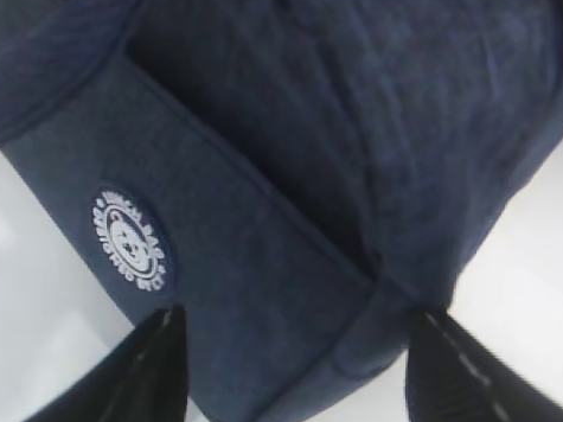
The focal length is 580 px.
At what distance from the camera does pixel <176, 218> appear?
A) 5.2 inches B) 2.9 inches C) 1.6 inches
A)
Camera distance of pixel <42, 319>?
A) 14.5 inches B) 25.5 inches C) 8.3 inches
C)
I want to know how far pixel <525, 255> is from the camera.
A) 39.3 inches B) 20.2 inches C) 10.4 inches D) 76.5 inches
C)
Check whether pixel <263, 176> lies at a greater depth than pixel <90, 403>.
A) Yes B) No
A)
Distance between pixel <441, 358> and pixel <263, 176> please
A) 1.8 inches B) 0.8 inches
A)
